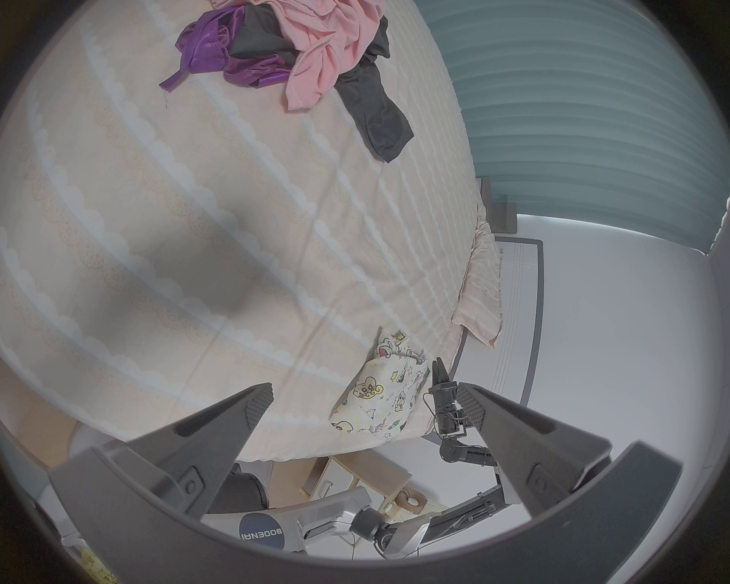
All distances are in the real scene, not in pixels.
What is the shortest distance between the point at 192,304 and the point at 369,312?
0.842 feet

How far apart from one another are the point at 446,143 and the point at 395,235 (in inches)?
19.40

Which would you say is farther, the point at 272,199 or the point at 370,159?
the point at 370,159

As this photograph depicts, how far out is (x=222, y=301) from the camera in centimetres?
15.7

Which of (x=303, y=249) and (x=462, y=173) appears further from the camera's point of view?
(x=462, y=173)

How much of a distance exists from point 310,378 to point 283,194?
0.761 ft

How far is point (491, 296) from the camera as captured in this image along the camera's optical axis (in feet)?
3.17

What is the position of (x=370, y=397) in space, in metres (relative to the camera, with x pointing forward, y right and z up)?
(0.303, 0.011, -0.173)

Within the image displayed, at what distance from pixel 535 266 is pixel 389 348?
4.468ft

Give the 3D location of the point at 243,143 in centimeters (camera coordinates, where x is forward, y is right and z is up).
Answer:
(14.2, -11.4, 14.2)

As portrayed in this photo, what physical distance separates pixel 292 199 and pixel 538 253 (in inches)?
63.13

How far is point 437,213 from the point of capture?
0.52 meters

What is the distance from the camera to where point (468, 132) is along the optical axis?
0.99 metres

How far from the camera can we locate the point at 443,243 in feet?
1.91

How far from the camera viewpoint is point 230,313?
0.16 metres

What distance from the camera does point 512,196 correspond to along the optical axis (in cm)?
129.3

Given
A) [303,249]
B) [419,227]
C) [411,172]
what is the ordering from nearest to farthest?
[303,249] → [411,172] → [419,227]

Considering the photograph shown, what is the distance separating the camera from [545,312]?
35.71 inches

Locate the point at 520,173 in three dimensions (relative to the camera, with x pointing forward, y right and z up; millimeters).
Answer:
(1068, 1159, 878)

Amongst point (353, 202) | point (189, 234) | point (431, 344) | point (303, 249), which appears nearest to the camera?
point (189, 234)

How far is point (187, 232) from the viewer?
0.12m

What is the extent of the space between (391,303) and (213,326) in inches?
11.95

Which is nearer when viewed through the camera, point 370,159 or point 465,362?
point 370,159
